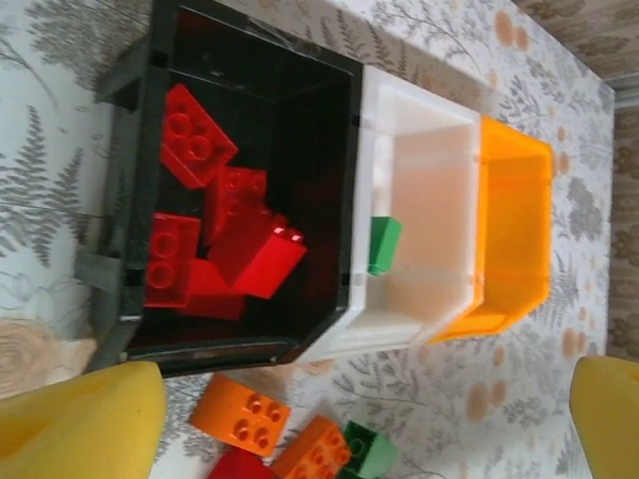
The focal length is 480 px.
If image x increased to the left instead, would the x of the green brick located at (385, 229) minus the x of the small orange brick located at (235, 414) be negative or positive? negative
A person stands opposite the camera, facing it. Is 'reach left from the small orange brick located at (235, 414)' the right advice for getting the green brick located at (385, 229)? yes
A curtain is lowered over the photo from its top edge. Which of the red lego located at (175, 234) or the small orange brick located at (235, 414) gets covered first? the red lego
